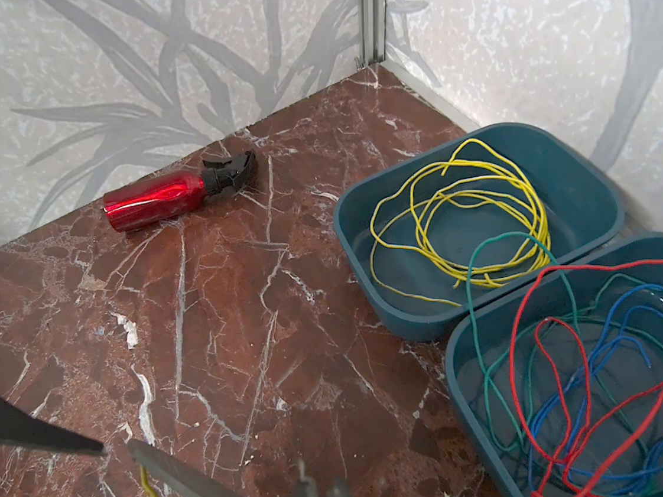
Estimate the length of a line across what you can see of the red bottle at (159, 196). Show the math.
Actual span ≈ 18.5 cm
Edges: (106, 215), (255, 165)
Span in pixels = sqrt((255 - 106)^2 + (215 - 165)^2) = 157 px
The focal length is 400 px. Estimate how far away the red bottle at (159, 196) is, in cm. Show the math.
Distance = focal length * actual span / span in pixels = 400 * 18.5 / 157 = 47.1 cm
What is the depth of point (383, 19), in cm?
62.6
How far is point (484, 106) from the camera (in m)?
0.531
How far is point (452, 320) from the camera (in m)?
0.324
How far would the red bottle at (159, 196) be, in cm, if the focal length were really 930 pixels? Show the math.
Distance = focal length * actual span / span in pixels = 930 * 18.5 / 157 = 109.6 cm
